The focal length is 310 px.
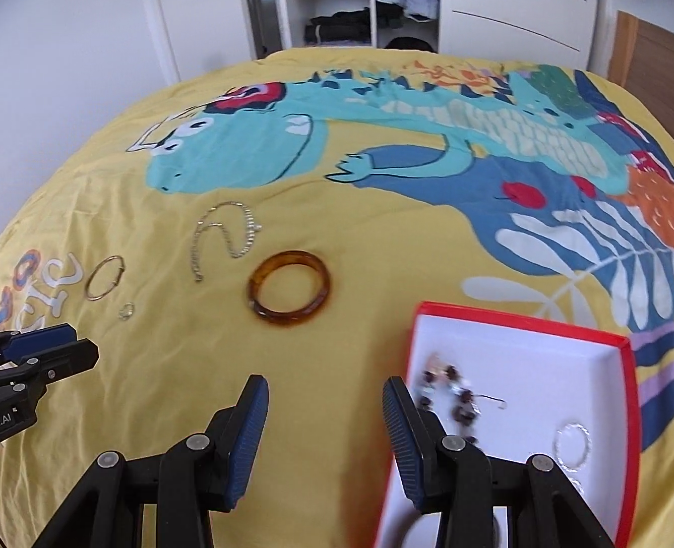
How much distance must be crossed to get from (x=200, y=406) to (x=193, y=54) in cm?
222.3

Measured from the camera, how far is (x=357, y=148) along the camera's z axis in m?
0.411

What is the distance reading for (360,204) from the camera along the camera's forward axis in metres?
0.331

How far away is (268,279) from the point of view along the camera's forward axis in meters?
0.282

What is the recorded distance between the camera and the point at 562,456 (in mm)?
161

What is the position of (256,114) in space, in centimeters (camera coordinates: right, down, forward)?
(-15.1, -31.1, 53.1)

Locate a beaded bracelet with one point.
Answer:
(449,394)

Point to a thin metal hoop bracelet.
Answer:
[104,278]

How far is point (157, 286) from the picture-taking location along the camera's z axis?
0.288m

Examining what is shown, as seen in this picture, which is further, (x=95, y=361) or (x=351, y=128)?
(x=351, y=128)

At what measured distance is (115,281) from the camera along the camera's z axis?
0.303m

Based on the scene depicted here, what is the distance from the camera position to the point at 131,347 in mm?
245

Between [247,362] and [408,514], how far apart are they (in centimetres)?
16.6

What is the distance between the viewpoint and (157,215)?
35.7cm

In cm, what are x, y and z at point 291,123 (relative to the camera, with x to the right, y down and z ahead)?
(-7.5, -26.2, 49.0)

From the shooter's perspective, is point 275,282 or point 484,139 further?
point 484,139

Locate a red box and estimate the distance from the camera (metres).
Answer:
[520, 323], 0.202 metres

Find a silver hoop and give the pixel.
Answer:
(573,444)

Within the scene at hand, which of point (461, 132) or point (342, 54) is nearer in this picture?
point (461, 132)

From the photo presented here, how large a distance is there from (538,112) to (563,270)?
1.769 ft

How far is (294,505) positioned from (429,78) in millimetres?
846

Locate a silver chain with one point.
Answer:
[252,227]

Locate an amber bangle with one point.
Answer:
(291, 288)
